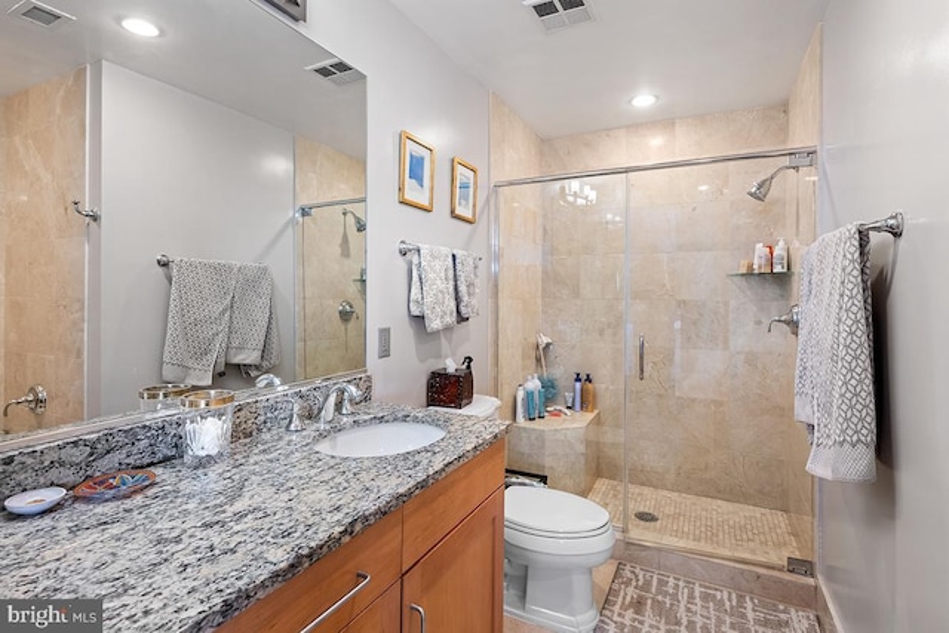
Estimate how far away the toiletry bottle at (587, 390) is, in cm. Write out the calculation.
Opposite edges: (588, 373), (588, 411)
True span: about 24.9 cm
Apparent span = 411 - 373 = 38 px
Focal length: about 470 px
Distance = focal length * true span / apparent span = 470 * 24.9 / 38 = 308.0 cm
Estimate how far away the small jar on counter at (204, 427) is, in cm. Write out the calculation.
Opposite edges: (206, 389), (206, 466)
True span: about 17.4 cm
Apparent span = 466 - 389 = 77 px
Distance = focal length * true span / apparent span = 470 * 17.4 / 77 = 106.2 cm
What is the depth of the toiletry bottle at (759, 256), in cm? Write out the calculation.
Opposite edges: (760, 242), (758, 273)
True span: about 17.1 cm
Apparent span = sqrt((760 - 758)^2 + (273 - 242)^2) = 31 px
Distance = focal length * true span / apparent span = 470 * 17.1 / 31 = 259.3 cm
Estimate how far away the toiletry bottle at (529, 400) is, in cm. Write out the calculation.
Opposite edges: (530, 376), (531, 420)
True span: about 27.4 cm
Apparent span = sqrt((531 - 530)^2 + (420 - 376)^2) = 44 px
Distance = focal length * true span / apparent span = 470 * 27.4 / 44 = 292.7 cm
